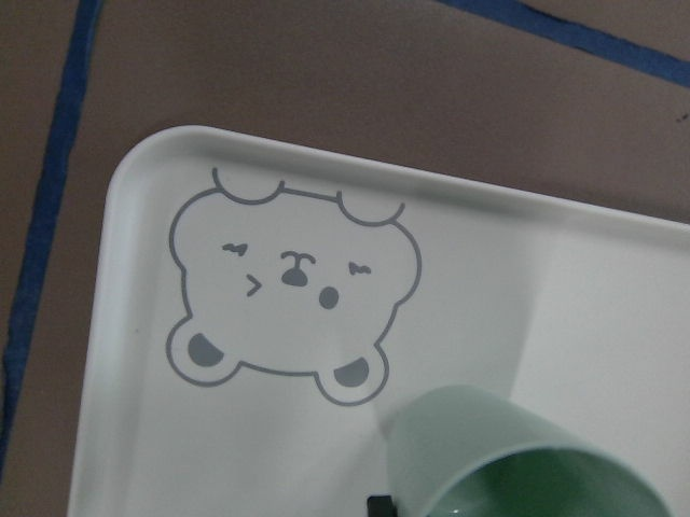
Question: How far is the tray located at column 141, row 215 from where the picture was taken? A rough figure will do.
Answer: around 19 cm

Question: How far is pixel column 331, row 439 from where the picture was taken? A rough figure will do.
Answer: around 22 cm

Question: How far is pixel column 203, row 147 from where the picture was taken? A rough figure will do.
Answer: around 19 cm

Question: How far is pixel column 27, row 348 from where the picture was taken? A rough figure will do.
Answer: around 20 cm

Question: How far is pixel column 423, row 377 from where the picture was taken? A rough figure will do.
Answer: around 22 cm

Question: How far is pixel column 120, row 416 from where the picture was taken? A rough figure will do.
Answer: around 20 cm

